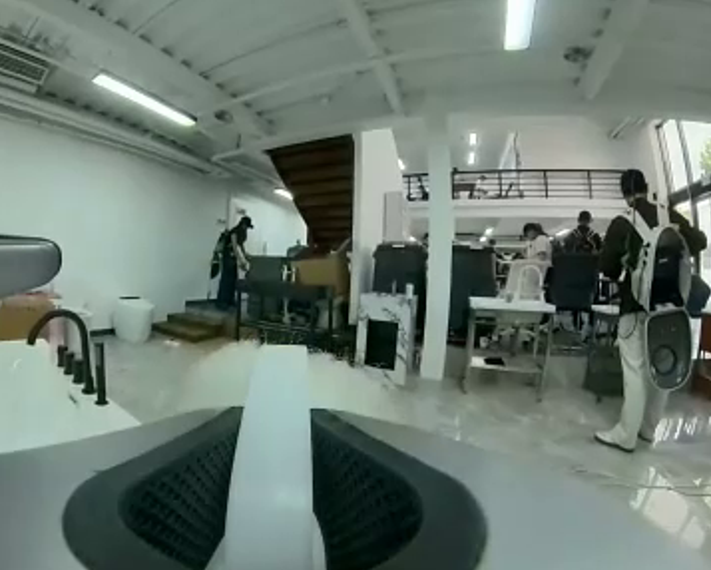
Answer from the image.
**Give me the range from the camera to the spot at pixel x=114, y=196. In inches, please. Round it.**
115 in

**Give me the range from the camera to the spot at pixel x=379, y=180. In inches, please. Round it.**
157 in

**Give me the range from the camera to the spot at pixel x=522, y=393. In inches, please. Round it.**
103 in

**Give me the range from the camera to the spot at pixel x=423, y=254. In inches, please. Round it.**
131 in

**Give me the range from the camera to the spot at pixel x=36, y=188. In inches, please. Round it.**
78 in

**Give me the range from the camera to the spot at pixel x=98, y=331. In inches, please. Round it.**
114 in

